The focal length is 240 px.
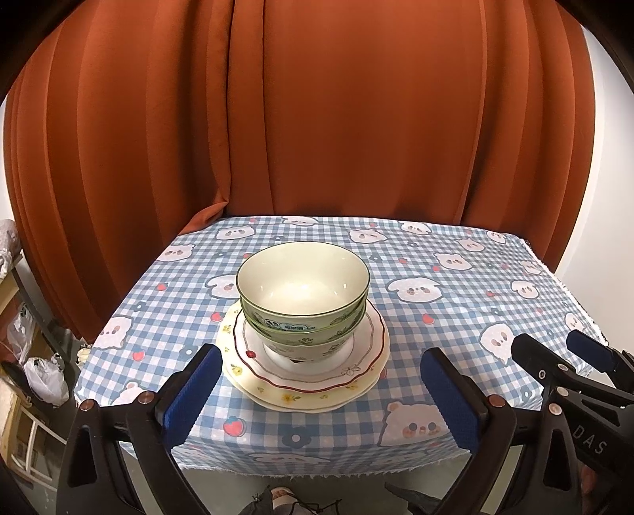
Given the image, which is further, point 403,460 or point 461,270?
point 461,270

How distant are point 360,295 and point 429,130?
59.4 cm

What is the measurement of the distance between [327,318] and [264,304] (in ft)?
0.277

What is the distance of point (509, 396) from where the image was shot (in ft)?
0.789

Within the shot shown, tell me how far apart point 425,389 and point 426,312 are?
0.500 feet

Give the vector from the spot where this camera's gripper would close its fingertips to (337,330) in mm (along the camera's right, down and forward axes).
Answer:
(16, 12, 76)

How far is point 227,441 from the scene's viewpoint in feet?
0.665

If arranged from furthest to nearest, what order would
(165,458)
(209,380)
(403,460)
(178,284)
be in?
(178,284), (403,460), (209,380), (165,458)

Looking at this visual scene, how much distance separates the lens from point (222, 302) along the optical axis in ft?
1.241

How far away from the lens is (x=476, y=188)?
649 mm

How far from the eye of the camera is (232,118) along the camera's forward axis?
474mm

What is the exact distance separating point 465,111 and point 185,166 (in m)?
0.809

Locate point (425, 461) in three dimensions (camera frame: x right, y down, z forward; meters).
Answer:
(0.163, 0.284, 0.269)

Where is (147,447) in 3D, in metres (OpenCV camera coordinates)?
(-0.050, 0.050, 0.044)

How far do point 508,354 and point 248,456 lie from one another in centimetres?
41.5

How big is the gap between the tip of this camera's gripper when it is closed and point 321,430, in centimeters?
16.1

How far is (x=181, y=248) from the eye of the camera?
1.695 feet

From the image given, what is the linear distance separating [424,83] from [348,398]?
2.338 ft

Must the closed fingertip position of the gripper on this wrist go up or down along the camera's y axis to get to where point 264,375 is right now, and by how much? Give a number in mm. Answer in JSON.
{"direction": "down", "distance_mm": 63}

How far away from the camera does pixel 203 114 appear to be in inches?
19.70

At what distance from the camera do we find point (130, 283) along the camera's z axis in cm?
66.7

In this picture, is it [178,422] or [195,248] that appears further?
[195,248]

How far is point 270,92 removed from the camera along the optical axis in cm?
45.9

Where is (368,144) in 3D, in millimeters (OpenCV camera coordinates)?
(129, -350, 566)

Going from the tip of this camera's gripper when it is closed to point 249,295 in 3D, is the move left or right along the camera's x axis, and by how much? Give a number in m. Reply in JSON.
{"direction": "left", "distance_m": 0.067}

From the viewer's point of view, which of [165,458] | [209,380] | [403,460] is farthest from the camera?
[403,460]

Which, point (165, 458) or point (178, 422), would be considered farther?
point (178, 422)
